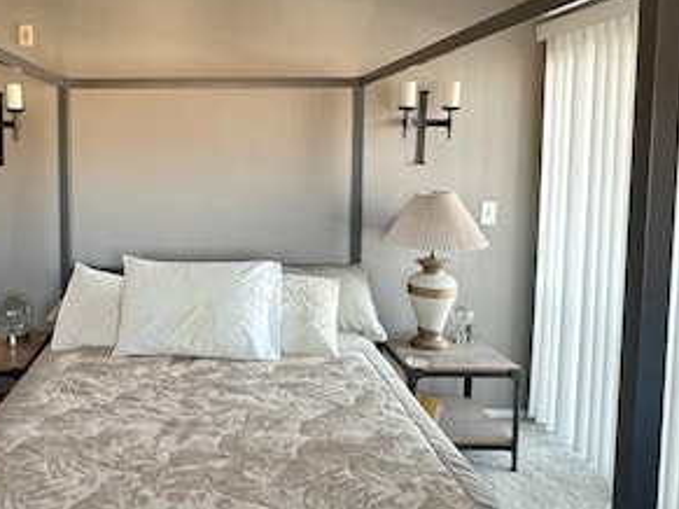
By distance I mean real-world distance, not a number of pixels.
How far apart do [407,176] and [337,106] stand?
52cm

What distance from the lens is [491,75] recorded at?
3.45 meters

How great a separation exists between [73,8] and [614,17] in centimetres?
252

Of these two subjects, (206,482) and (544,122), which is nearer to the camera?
(206,482)

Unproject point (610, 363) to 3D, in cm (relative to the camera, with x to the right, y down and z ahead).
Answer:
(113, 45, 319)

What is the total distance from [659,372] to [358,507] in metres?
0.73

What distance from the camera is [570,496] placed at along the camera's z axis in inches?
119

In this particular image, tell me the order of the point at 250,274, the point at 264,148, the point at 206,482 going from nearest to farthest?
the point at 206,482, the point at 250,274, the point at 264,148

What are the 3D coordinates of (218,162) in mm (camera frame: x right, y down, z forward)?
(-656, -494, 3208)

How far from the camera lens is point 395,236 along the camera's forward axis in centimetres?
307

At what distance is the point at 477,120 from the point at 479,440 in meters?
1.58

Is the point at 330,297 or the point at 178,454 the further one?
the point at 330,297

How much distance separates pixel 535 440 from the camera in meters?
3.53

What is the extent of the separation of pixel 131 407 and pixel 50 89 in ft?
6.08

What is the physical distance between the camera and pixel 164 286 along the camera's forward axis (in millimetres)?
2644

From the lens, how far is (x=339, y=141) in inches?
131

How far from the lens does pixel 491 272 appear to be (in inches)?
143

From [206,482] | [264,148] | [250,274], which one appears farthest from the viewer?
[264,148]

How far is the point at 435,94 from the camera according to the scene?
337cm

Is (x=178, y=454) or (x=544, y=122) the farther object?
(x=544, y=122)

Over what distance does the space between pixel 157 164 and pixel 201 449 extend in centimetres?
176

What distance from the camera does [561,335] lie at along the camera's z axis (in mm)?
3499

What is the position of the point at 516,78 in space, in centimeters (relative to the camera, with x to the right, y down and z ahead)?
(87, -94, 348)
